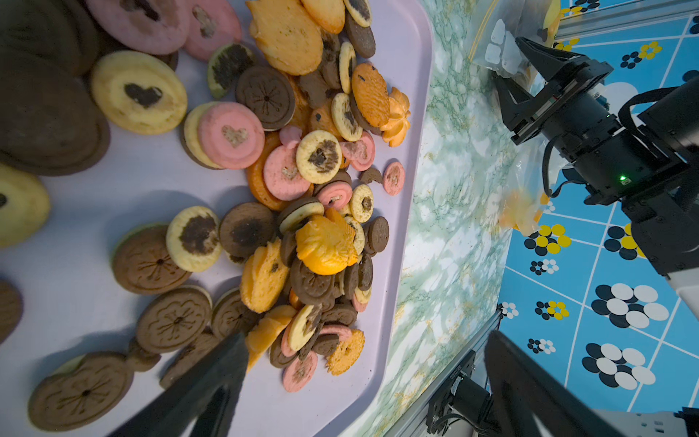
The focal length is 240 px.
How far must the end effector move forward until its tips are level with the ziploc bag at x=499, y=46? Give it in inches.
12.5 inches.

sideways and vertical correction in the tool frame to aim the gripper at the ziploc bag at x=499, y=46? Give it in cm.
18.5 centimeters to the right, 11.8 centimeters up.

